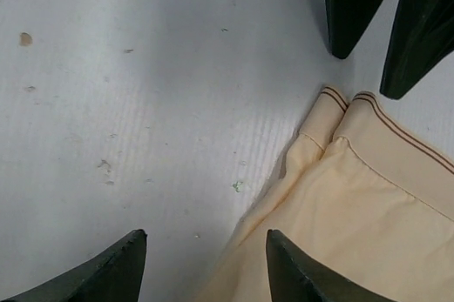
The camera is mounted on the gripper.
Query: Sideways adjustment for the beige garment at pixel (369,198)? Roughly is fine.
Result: It's 9 centimeters right.
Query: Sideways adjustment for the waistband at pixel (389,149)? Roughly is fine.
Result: It's 10 centimeters right.
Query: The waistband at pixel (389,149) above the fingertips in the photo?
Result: Yes.
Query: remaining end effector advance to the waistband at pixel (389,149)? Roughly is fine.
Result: Still 6 centimeters.
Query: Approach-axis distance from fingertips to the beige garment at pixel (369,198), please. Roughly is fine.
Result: That'd be 4 centimeters.
